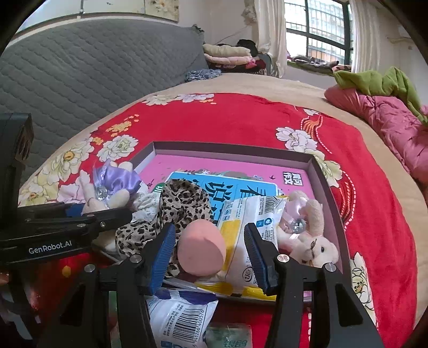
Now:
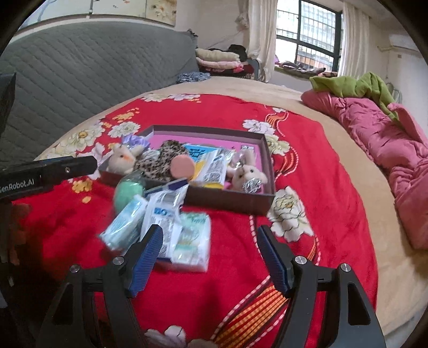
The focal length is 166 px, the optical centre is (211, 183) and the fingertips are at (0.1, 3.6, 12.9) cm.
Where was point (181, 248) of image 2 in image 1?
out of view
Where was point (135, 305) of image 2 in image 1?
out of view
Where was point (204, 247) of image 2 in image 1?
out of view
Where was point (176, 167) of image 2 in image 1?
[190, 257]
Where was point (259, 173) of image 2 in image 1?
[332, 247]
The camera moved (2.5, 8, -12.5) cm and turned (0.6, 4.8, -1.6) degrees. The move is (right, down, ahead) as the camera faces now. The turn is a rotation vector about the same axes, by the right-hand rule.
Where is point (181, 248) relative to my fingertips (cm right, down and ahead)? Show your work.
In image 1: out of view, so can't triangulate
Estimated depth ≈ 17.5 cm
Right of the camera ≈ -3.3 cm
Down from the camera ≈ 7.3 cm
Offset = (right, down, depth) − fingertips = (-3.3, 7.3, 17.5) − (0.1, 3.6, 12.9) = (-3.4, 3.7, 4.6) cm
If I closed now, would that point be between the fingertips? no
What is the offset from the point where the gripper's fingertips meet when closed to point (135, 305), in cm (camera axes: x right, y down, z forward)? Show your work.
In image 1: out of view, so can't triangulate
Estimated depth ≈ 13.3 cm
Right of the camera ≈ -8.5 cm
Down from the camera ≈ 13.5 cm
Offset = (right, down, depth) − fingertips = (-8.5, 13.5, 13.3) − (0.1, 3.6, 12.9) = (-8.6, 9.9, 0.4) cm
If I closed now, would that point be between the fingertips? no
